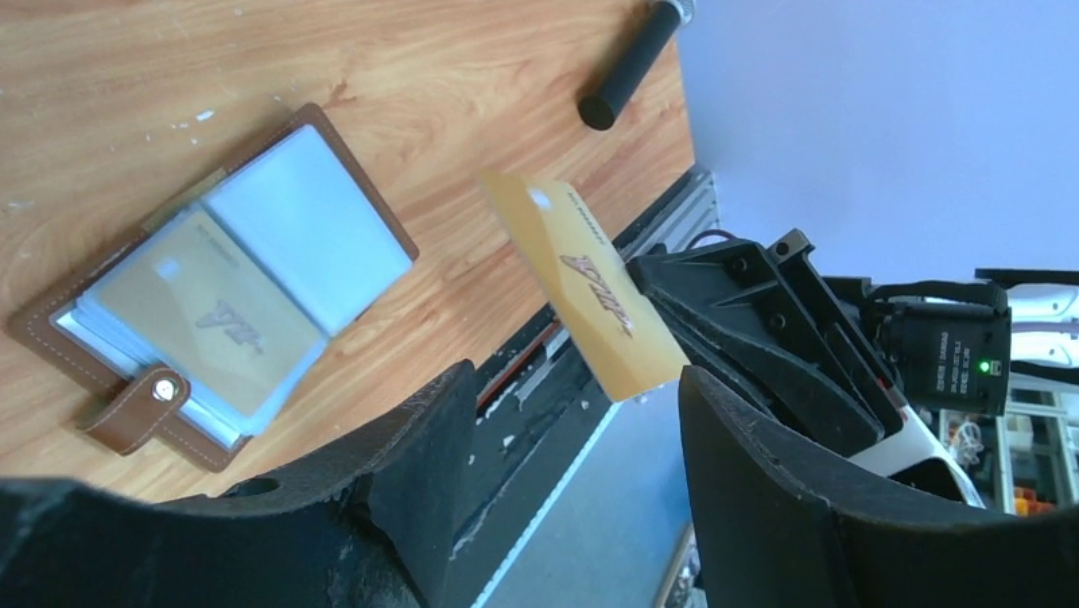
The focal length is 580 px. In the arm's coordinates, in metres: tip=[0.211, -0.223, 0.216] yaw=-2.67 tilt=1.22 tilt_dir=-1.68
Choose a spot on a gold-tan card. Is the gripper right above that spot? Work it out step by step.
Gold-tan card: at (612, 322)
Where the gripper would land: (205, 338)
Offset right in the image: about 0.032 m
Offset up in the image: about 0.012 m
Image right, in the arm's axes = (cos(yaw), sin(yaw)) = (cos(-2.67), sin(-2.67)) = (-0.891, -0.454)
Image up, in the arm's axes = (-sin(yaw), cos(yaw)) = (0.454, -0.891)
Move = offset right * image right + offset up * image up = 0.032 * (-0.891, -0.454) + 0.012 * (0.454, -0.891) = (-0.023, -0.025) m
Target = tip + move = (0.211, -0.223) + (-0.023, -0.025) = (0.188, -0.248) m
Length of the move = sqrt((-0.023)^2 + (-0.025)^2) = 0.034 m
Lined up (within 0.02 m)? 0.034 >= 0.02, so no
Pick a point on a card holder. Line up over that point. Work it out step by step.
Card holder: at (144, 401)
Where the gripper would land: (205, 338)
Offset right in the image: about -0.023 m
Offset up in the image: about -0.024 m
Image right, in the arm's axes = (cos(yaw), sin(yaw)) = (cos(-2.67), sin(-2.67)) = (-0.891, -0.454)
Image up, in the arm's axes = (-sin(yaw), cos(yaw)) = (0.454, -0.891)
Move = offset right * image right + offset up * image up = -0.023 * (-0.891, -0.454) + (-0.024) * (0.454, -0.891) = (0.010, 0.032) m
Target = tip + move = (0.211, -0.223) + (0.010, 0.032) = (0.221, -0.191) m
Length of the move = sqrt(0.010^2 + 0.032^2) = 0.034 m
Lined up before the move (within 0.02 m)? 0.034 >= 0.02, so no
